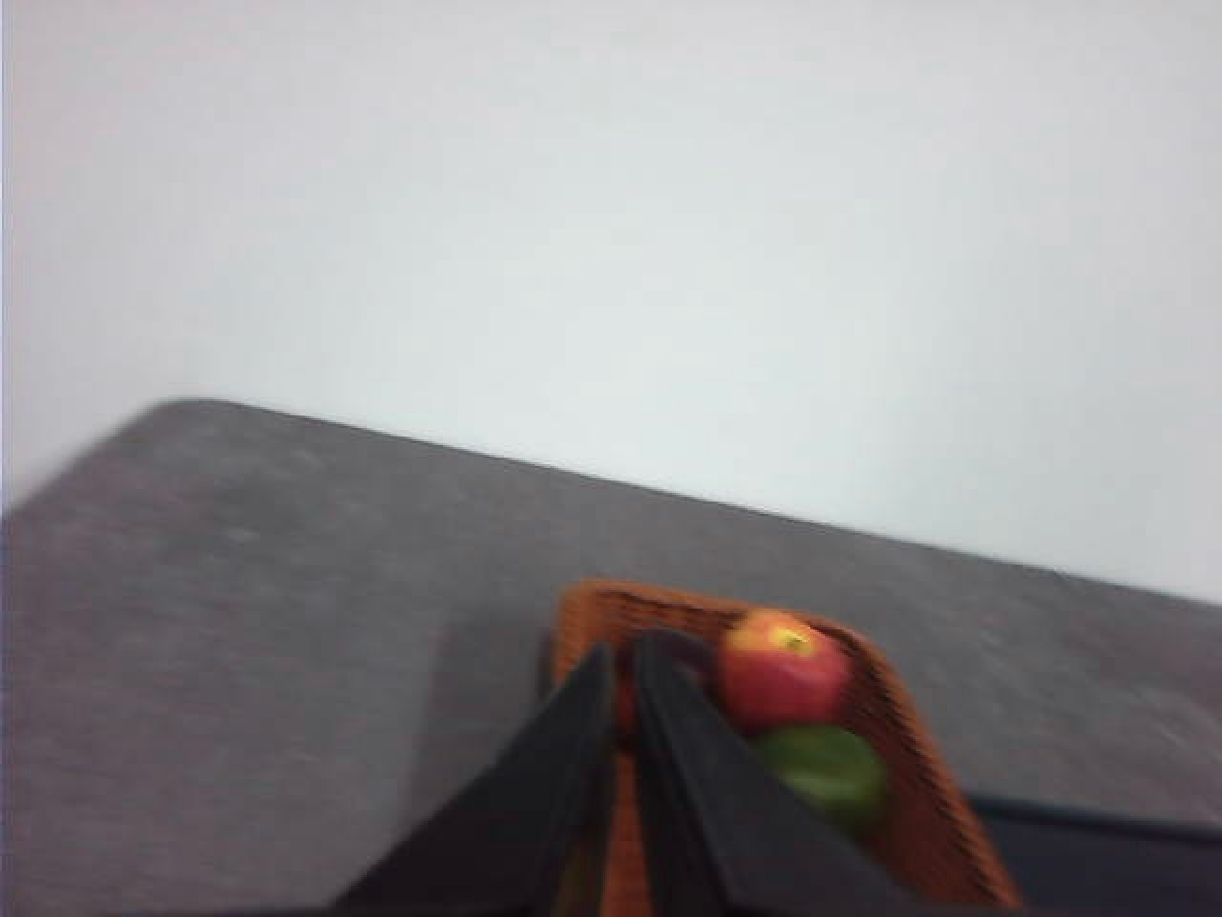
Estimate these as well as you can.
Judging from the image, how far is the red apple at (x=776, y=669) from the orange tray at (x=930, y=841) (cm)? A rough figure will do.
About 10 centimetres.
